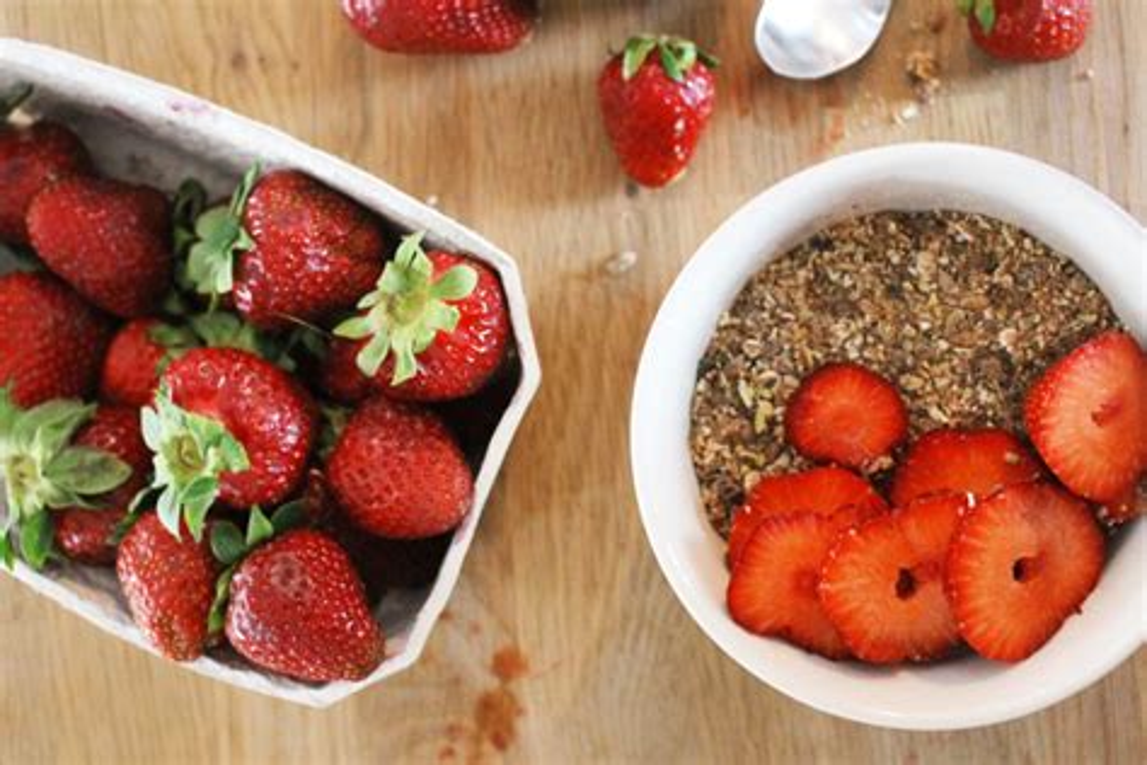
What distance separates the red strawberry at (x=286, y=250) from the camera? About 57.2 cm
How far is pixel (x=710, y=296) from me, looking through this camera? About 59.5 cm
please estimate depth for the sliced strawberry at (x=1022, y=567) About 57.6 cm
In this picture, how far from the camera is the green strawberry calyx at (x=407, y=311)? About 56.4 cm
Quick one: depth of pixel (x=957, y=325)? About 60.0 cm
